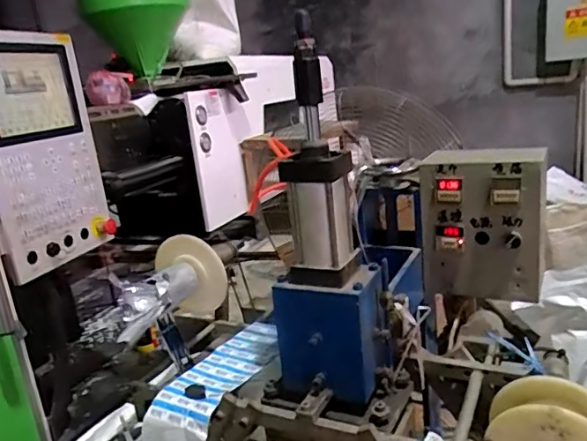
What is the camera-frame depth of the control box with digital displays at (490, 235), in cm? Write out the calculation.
Edges: (482, 149), (482, 298)
Physical size across the view ≈ 26.8 cm
Apparent size = 298 - 149 = 149 px
Focal length ≈ 510 px
Distance = focal length * physical size / apparent size = 510 * 26.8 / 149 = 91.7 cm
